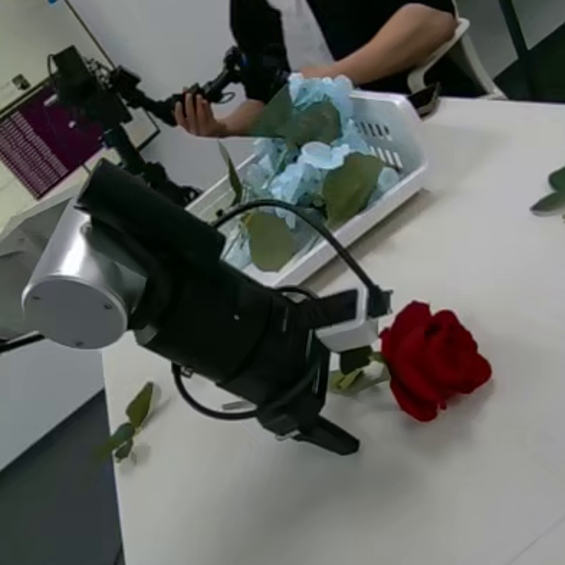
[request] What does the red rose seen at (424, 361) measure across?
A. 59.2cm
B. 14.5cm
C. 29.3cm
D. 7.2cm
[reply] D
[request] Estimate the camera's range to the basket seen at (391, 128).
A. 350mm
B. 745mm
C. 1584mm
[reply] B
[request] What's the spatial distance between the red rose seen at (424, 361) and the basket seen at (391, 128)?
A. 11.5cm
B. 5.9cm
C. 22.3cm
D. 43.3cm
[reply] D
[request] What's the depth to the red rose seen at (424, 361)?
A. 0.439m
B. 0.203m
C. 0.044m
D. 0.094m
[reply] A
